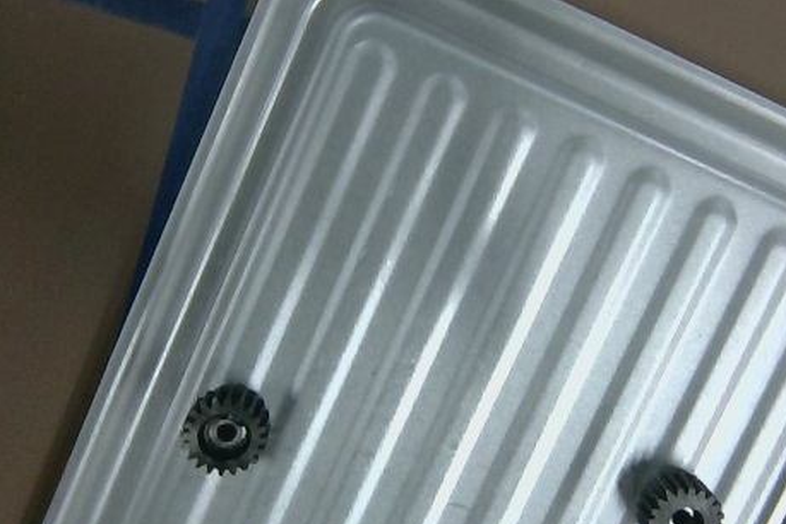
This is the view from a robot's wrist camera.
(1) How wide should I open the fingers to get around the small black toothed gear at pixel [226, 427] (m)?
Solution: 0.022 m.
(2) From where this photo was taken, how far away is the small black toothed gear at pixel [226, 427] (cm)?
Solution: 21.3 cm.
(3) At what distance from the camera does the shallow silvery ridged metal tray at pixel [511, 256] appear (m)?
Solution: 0.218 m.
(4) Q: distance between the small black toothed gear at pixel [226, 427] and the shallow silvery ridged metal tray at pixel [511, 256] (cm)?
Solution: 8.9 cm.
